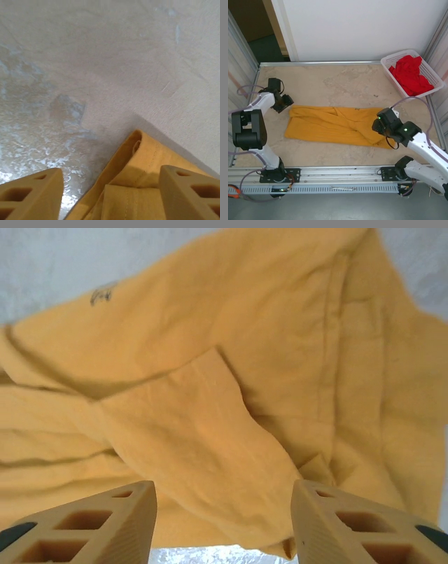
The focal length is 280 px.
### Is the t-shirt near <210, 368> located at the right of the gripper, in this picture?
nope

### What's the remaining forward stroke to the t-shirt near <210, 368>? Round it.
6 inches

